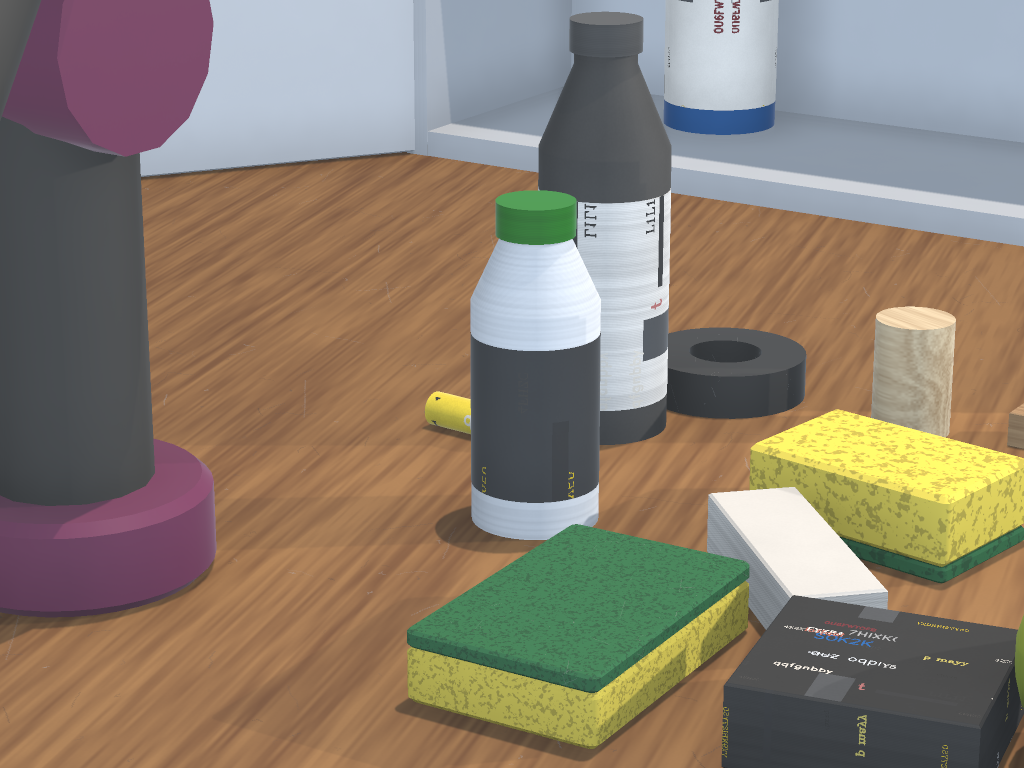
Query: Find the distance between the sponge at (578, 634) and the surface at (740, 397). Answer in centimetres. Number only.
Result: 29.3
Query: Which is nearer to the camera, would you say: the bottle at (535, 374) or the sponge at (578, 634)?
Result: sponge
Query: Camera distance of the surface at (523, 498) (centimetres)? Number only.
Result: 95.2
Query: the depth at the surface at (878, 67) (centimetres)? Number only.
Result: 155.2
Query: Which of the surface at (740, 397) and the surface at (719, 141) is the camera farther from?
Result: surface at (719, 141)
Query: Please compare the surface at (601, 49) and the surface at (371, 652) and say which is nearer to the camera.
Result: surface at (371, 652)
Query: What's the camera depth reading for the surface at (127, 258) (centimetres)? Number only.
Result: 88.3
